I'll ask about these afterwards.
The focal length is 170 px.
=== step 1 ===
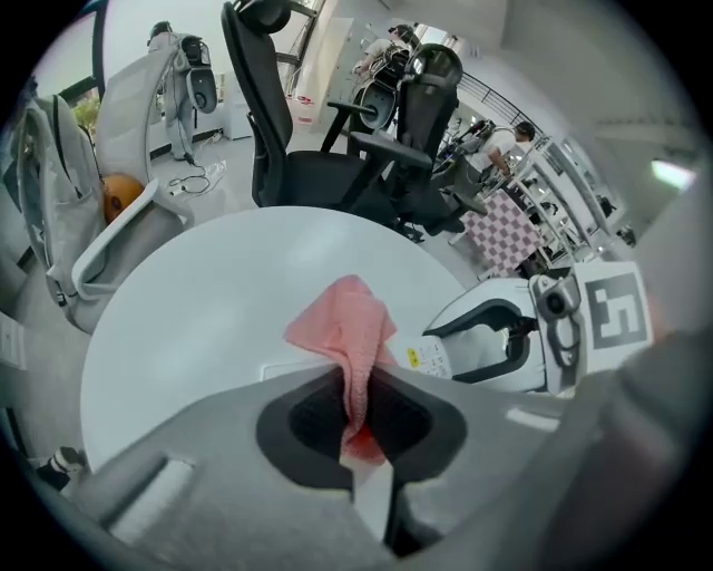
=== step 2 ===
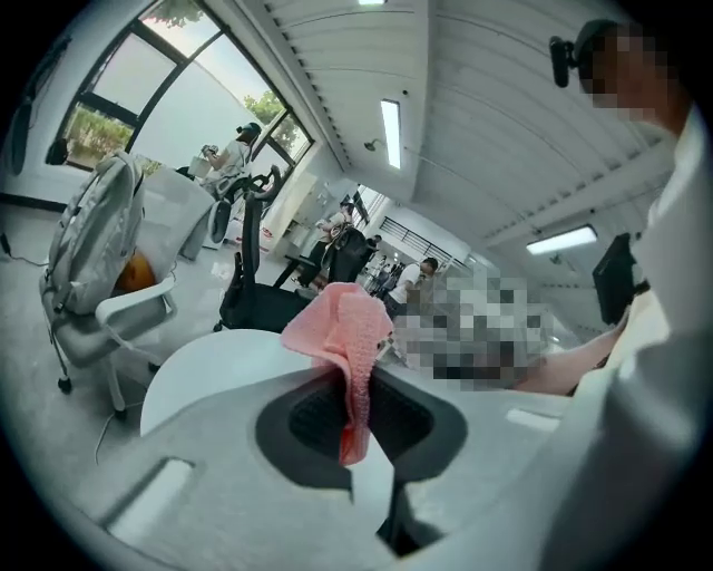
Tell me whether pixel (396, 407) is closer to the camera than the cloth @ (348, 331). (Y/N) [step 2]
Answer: Y.
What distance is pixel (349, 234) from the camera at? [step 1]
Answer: Around 8.2 inches.
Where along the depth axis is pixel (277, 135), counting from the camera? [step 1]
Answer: Around 13.0 inches.
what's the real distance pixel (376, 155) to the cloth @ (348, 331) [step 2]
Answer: Around 165.4 inches.
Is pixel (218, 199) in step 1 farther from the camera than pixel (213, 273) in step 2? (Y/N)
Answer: N.
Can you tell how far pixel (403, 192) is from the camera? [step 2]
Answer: Around 154.1 inches.
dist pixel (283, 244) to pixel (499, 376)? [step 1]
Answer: Around 9.4 inches.
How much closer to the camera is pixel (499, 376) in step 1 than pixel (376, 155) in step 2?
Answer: 121.0 inches.
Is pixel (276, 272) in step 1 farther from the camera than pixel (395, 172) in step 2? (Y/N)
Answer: N.
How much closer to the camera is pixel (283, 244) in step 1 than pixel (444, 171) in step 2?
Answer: 89.5 inches.
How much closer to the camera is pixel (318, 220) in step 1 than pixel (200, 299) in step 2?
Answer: 41.0 inches.
